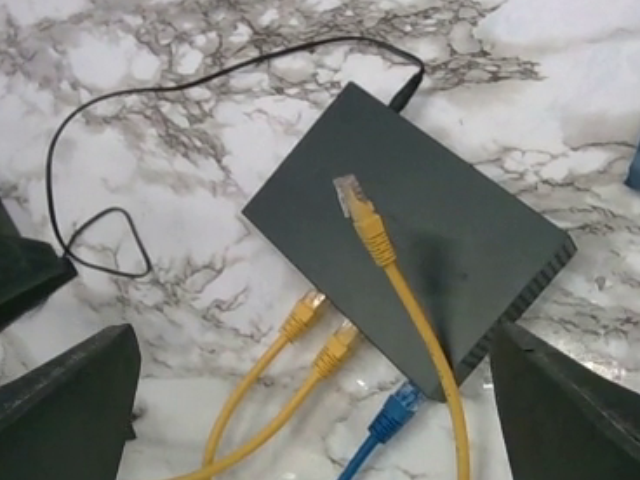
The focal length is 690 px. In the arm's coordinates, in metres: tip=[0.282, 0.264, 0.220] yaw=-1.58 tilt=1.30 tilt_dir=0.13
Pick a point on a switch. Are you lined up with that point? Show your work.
Switch: at (493, 240)
Where the gripper would land if lowered vertically: (523, 444)
Offset right in the picture ≈ 0.003 m
Offset up in the picture ≈ 0.090 m
Picture right, in the arm's axes = (cos(yaw), sin(yaw)) = (cos(-1.58), sin(-1.58)) = (-0.009, -1.000)
Picture up, in the arm's axes = (-sin(yaw), cos(yaw)) = (1.000, -0.009)
Move = offset right × picture right + offset up × picture up = 0.003 × (-0.009, -1.000) + 0.090 × (1.000, -0.009) = (0.090, -0.004) m
New position = tip + move = (0.282, 0.264) + (0.090, -0.004) = (0.372, 0.260) m
Length of the move = √(0.090² + (-0.004)²) = 0.090 m
Lined up (within 0.02 m)? 0.090 ≥ 0.02, so no
